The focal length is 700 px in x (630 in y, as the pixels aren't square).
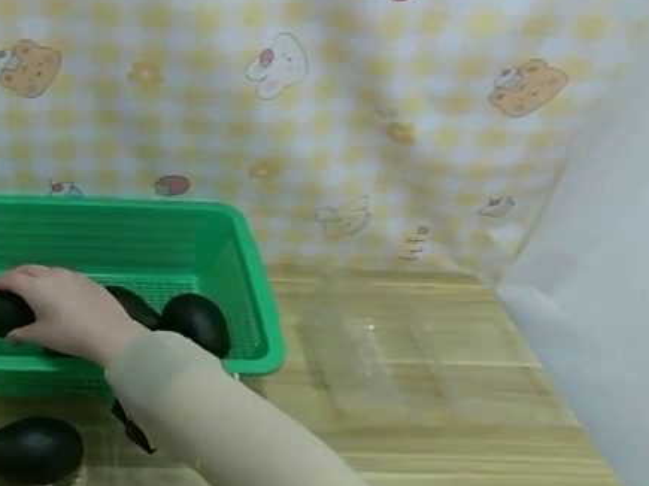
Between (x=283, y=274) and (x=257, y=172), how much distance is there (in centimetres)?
18.7

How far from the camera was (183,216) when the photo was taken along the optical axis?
795 mm

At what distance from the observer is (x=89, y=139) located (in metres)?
0.699

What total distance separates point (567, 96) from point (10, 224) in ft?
1.970

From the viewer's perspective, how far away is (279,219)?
2.821 feet

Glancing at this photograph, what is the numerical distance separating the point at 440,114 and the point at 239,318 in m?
0.310

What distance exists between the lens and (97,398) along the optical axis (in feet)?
1.944

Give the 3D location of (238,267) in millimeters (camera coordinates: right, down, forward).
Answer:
(-89, 30, 756)

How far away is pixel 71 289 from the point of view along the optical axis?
55.7 cm

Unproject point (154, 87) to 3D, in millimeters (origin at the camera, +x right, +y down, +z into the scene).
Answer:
(-160, -170, 662)

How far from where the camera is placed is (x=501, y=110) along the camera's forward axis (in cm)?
77.7

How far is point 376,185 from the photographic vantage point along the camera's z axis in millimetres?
843

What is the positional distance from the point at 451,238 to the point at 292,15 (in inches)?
15.35

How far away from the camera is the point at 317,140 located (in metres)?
0.761

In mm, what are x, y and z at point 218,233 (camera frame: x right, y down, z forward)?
(-116, -11, 794)

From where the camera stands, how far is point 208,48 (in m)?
0.635
